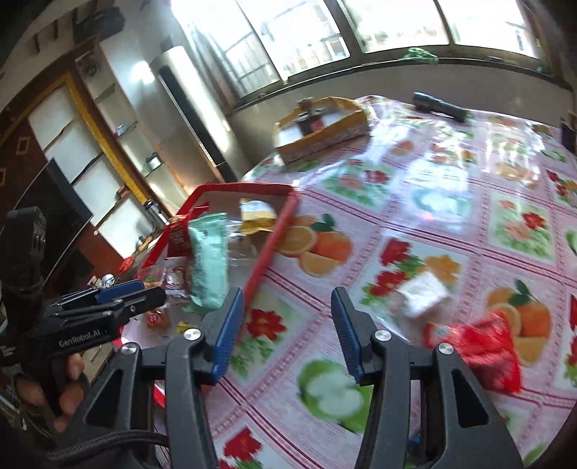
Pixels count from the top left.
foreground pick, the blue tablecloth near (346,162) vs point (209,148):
not in view
